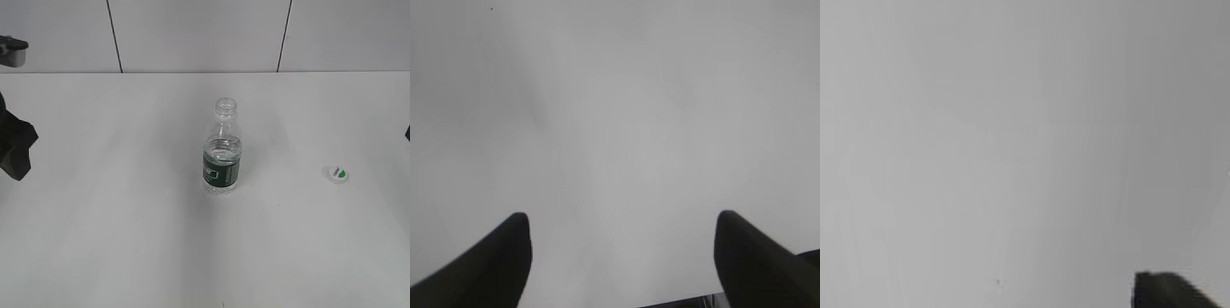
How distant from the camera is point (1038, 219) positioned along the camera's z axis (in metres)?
0.317

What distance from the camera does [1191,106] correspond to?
1.019 feet

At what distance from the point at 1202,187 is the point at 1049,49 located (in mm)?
82

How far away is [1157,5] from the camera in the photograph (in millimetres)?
301

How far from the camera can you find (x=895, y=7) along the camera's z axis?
0.967ft

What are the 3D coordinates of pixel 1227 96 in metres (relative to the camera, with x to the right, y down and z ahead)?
(0.077, -0.022, 0.311)

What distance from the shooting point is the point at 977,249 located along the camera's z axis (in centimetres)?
31.9

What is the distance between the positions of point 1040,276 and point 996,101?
2.97 inches

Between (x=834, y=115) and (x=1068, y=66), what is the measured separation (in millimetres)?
93

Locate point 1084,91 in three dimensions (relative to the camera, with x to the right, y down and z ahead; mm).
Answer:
(22, -24, 307)

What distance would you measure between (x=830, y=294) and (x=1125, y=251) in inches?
4.84

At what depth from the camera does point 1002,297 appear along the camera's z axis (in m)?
0.324

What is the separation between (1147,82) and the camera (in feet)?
1.008

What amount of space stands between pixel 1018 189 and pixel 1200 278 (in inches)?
3.27

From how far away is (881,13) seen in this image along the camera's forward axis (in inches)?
11.61

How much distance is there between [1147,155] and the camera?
314mm

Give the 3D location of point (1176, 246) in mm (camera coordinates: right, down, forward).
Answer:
(61, 37, 324)

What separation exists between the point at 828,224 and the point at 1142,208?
12.7 centimetres
